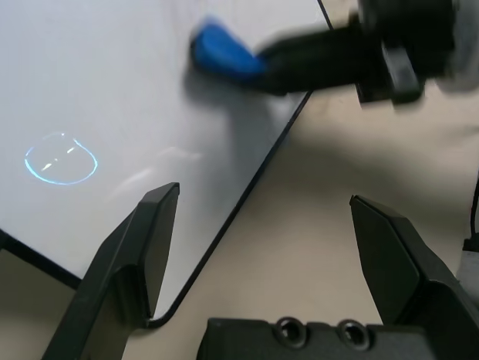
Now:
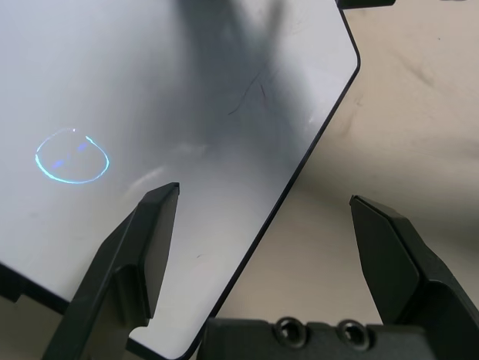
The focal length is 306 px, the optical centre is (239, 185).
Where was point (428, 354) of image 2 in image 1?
on the gripper
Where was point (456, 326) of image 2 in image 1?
on the gripper
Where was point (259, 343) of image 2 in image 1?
on the gripper
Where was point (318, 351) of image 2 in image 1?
on the gripper
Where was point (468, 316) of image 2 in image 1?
on the gripper
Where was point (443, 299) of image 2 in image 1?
on the gripper
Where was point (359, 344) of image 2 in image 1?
on the gripper
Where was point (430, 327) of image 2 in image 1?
on the gripper
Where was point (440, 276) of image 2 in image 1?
on the gripper
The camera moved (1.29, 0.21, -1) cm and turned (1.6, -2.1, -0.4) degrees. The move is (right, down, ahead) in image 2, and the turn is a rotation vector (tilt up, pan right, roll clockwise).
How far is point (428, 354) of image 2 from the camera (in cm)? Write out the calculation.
Match in image 1: it moves with the camera, so can't triangulate
Depth ≈ 5.8 cm
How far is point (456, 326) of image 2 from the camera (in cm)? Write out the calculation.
Match in image 1: it moves with the camera, so can't triangulate
Depth ≈ 7.2 cm
